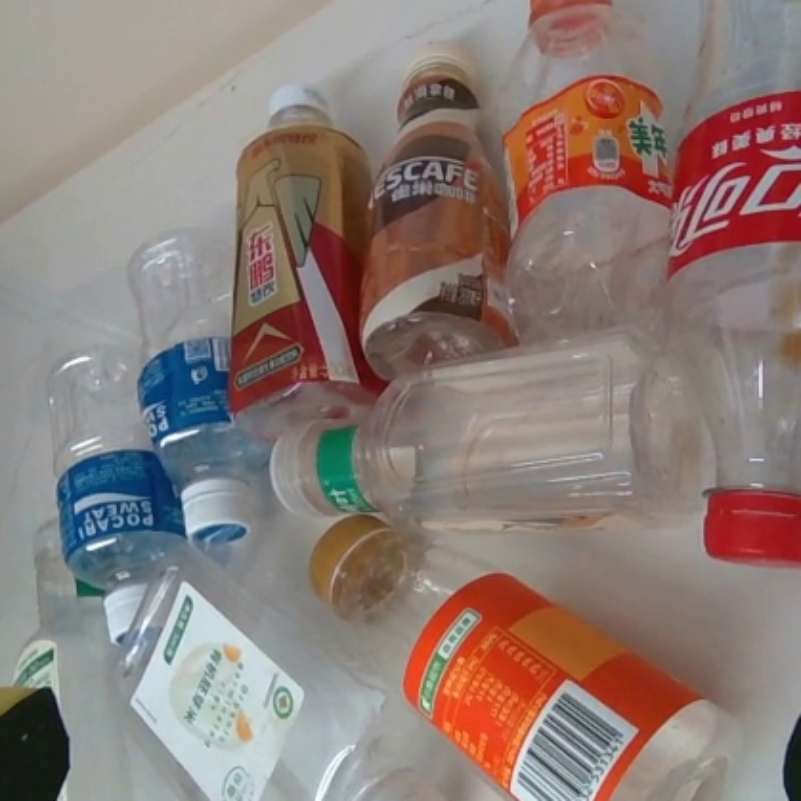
Input: To avoid crossing, the arm entering from the image's right edge should take which object, the red-capped cola bottle seen at <786, 182> or the white-labelled bottle seen at <257, 717>?
Output: the red-capped cola bottle
Input: If I stand where the camera is, which way do I move my hand to go from the red-capped cola bottle seen at <786, 182> to the white-labelled bottle seen at <257, 717>, right or left?
Output: left
